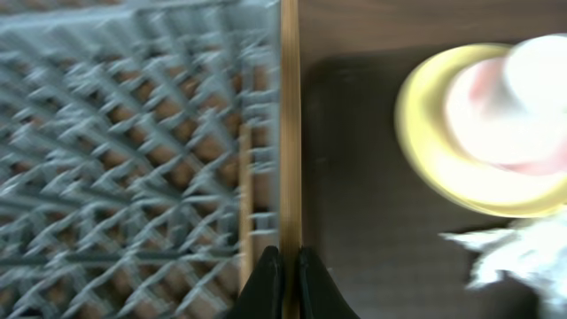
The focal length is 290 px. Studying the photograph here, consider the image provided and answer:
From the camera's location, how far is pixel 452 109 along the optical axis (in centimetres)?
27.1

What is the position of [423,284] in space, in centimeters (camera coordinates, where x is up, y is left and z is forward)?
(-11.2, -12.3, 25.6)

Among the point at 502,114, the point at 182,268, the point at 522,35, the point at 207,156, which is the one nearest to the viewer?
the point at 502,114

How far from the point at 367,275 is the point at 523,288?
0.436ft

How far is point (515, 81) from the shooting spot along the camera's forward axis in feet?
0.74

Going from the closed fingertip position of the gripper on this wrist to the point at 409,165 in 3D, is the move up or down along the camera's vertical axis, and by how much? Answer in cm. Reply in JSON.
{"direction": "up", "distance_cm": 2.8}

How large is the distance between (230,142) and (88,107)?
179 millimetres

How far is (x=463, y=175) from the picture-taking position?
282 mm

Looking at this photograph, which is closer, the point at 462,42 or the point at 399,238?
the point at 399,238

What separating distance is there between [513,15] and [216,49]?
0.37 metres

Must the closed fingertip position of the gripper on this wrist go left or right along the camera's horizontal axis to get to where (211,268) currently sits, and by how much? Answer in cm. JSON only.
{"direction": "left", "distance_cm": 6.9}

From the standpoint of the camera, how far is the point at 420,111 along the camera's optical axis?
0.31 m

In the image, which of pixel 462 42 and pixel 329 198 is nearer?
pixel 329 198

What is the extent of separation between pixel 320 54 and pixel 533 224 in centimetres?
27.5

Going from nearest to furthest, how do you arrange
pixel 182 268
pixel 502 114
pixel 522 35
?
1. pixel 502 114
2. pixel 182 268
3. pixel 522 35

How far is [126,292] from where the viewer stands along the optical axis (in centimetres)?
27.1

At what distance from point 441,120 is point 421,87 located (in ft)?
0.14

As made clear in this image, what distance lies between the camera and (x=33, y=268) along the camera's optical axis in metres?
0.28

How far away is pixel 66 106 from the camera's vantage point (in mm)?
333

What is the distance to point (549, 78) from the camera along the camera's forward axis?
224mm

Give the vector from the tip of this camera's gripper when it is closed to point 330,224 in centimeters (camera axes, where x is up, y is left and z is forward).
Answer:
(-2.9, -4.5, 18.5)

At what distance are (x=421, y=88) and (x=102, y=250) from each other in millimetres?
369

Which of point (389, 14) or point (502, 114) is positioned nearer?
point (502, 114)

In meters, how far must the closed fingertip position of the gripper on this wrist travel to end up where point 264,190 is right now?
0.19

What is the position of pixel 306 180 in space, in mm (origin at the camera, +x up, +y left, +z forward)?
(-21, -21, 296)

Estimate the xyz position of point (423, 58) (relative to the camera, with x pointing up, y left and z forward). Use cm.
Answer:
(11.9, -16.1, 33.4)

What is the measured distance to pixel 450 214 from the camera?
0.900 ft
